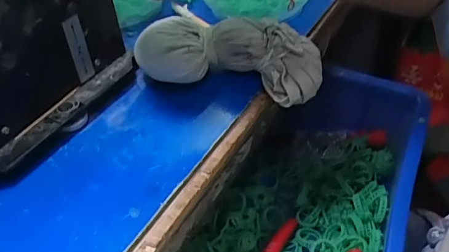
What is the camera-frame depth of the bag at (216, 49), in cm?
33.4
